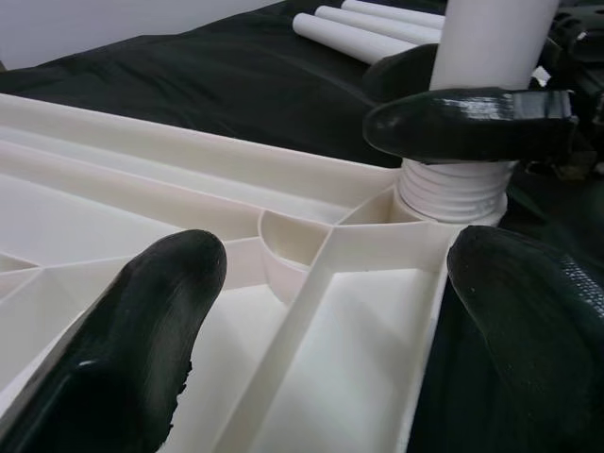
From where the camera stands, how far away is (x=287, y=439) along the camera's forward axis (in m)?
0.14

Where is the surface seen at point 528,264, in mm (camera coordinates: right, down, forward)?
(42, 7, 72)

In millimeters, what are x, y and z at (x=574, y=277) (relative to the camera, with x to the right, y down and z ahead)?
(47, 9, 66)

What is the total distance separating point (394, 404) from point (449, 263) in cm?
7.2

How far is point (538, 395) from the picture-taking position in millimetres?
68

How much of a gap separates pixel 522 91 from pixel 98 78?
0.47 m

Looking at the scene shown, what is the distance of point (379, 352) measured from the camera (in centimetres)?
15.9

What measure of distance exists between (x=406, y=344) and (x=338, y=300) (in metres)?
0.04

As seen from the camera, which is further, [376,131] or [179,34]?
[179,34]

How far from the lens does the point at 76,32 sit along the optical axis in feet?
1.45

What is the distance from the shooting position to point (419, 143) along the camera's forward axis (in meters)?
0.14

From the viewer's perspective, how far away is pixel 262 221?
18.5 centimetres

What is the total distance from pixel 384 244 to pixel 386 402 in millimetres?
68

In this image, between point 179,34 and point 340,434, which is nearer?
point 340,434

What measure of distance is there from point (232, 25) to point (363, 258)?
1.570ft

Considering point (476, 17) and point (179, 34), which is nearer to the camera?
point (476, 17)

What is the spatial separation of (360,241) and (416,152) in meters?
0.05

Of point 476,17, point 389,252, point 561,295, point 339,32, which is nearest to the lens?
point 561,295

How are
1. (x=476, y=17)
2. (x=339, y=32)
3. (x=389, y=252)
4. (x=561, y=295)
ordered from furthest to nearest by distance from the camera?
(x=339, y=32) > (x=389, y=252) > (x=476, y=17) > (x=561, y=295)

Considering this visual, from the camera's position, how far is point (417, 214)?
0.583ft

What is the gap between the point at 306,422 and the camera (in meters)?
0.14

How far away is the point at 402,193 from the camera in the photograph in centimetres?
18.3

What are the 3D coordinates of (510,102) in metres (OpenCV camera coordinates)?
(0.072, -0.044, 0.135)
